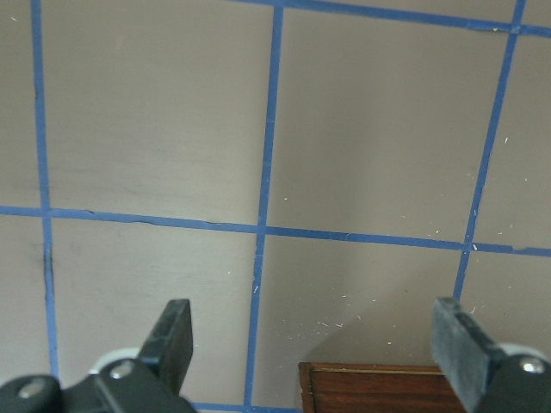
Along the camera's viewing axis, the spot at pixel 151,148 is 43 centimeters out.
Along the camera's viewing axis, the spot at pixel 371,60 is 42 centimeters out.
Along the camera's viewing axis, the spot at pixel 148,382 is 9 centimeters out.
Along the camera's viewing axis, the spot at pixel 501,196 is 45 centimeters out.
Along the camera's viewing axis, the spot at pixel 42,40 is 40 centimeters out.
